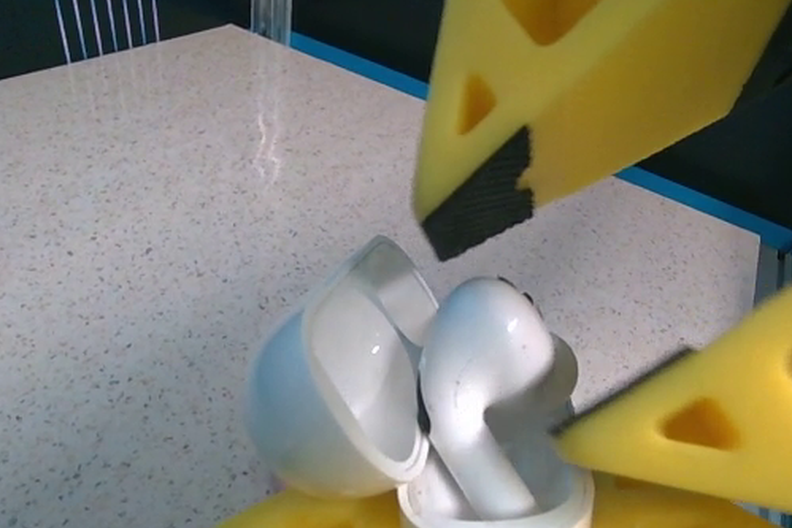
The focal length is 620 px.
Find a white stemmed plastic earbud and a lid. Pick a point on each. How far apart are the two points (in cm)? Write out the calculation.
White stemmed plastic earbud: pixel (486, 352), depth ≈ 7.1 cm
Lid: pixel (332, 419), depth ≈ 5.5 cm
Gap in the image plane ≈ 1.4 cm
Depth gap = 7.1 - 5.5 = 1.6 cm
Straight-line distance = √(gap in the image plane² + depth gap²) = √(1.4² + 1.6²) = 2.1 cm
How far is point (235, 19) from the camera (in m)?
0.800
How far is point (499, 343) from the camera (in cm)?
7.2
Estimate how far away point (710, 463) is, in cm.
5.3
